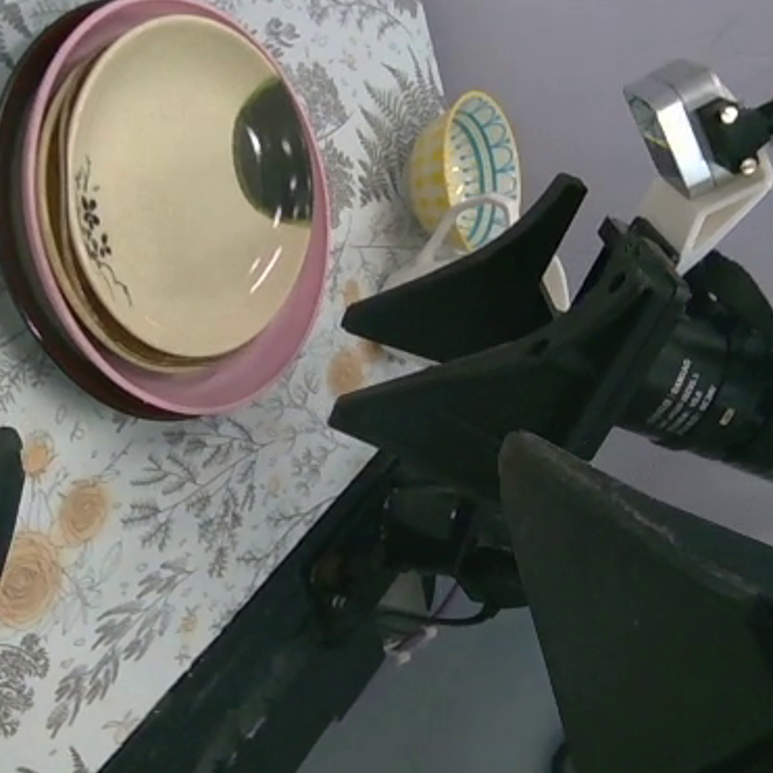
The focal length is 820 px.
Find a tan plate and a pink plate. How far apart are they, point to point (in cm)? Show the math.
Tan plate: at (192, 265), depth ≈ 38.3 cm
Pink plate: at (234, 380), depth ≈ 41.3 cm
Difference across the image ≈ 5.7 cm
Depth difference = 41.3 - 38.3 = 3.0 cm
Straight-line distance = sqrt(difference across the image^2 + depth difference^2) = sqrt(5.7^2 + 3.0^2) = 6.4 cm
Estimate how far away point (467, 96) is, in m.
0.568
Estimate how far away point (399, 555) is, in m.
0.559
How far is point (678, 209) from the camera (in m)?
0.293
